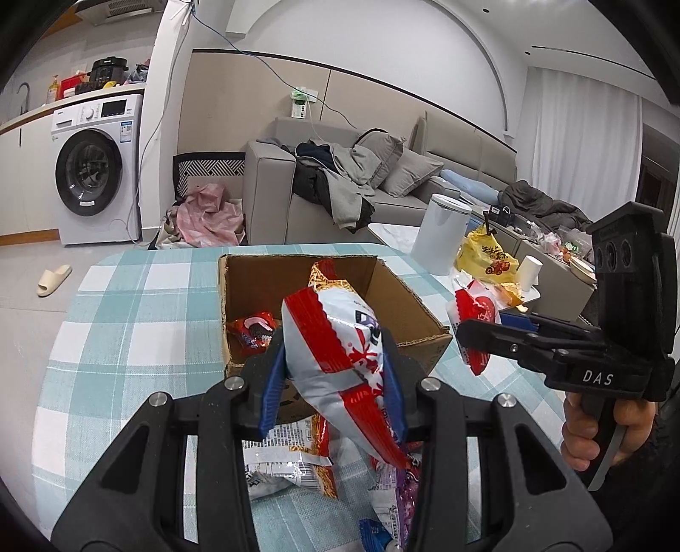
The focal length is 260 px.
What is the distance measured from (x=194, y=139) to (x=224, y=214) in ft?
1.956

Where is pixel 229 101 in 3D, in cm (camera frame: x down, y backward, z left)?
(-111.1, -140.7, 70.1)

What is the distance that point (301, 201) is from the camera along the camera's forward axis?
1360 millimetres

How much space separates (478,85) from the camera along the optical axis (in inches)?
81.12

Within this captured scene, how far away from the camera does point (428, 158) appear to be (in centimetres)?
169.7

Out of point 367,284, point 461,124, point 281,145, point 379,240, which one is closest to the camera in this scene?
point 367,284

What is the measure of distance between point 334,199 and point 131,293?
110.6cm

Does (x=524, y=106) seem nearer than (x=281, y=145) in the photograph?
No

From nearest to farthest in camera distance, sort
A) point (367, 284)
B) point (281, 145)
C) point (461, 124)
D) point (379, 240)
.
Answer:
point (367, 284)
point (379, 240)
point (281, 145)
point (461, 124)

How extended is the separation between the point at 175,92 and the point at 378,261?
5.165 ft

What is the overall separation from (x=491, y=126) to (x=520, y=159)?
756 millimetres

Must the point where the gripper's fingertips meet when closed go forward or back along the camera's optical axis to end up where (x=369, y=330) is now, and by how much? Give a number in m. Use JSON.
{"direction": "back", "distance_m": 0.035}

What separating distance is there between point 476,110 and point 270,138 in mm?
2256

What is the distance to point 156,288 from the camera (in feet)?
1.151

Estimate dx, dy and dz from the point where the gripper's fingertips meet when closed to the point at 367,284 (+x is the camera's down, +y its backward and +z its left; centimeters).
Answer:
(-1.0, -23.2, -4.8)

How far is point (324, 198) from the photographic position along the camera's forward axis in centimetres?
131.8

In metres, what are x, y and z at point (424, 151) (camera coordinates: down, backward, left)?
(-1.024, -2.067, -0.811)

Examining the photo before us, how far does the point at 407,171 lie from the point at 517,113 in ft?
8.537

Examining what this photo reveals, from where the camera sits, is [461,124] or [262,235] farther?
[461,124]

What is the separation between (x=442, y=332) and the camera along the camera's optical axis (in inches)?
9.57

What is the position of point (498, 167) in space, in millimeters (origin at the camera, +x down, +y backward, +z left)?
(-1221, -2577, -2027)

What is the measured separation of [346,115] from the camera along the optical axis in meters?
1.765

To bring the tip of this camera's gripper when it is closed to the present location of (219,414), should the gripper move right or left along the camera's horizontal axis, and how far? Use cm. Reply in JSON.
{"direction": "left", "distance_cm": 3.1}

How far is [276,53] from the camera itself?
134.3 cm

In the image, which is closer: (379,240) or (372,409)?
(372,409)

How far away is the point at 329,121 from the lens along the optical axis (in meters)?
1.741

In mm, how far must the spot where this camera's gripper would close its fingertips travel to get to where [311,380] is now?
39
